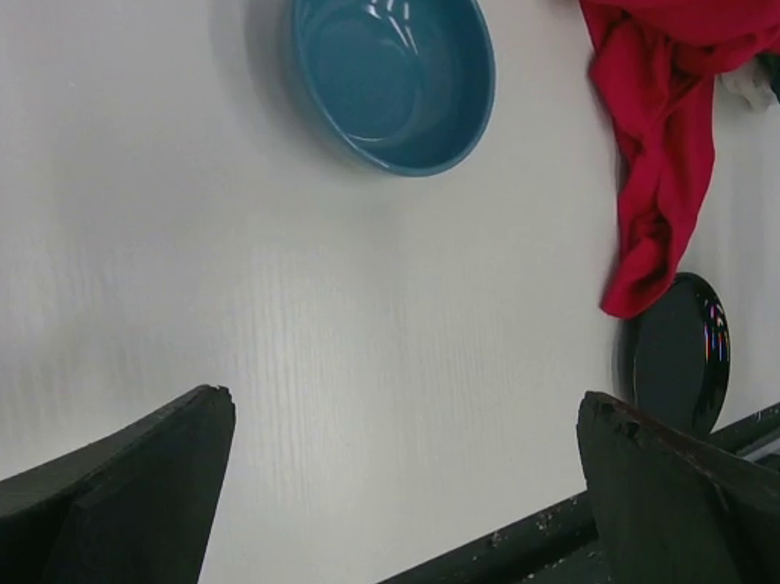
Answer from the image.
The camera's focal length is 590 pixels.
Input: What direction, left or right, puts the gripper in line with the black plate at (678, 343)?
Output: Right.
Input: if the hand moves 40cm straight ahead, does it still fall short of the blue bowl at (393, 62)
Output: No.
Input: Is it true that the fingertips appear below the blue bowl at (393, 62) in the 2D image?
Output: Yes.
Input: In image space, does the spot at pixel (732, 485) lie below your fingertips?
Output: Yes.
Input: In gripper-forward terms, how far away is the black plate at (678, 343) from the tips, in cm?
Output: About 22.3cm.
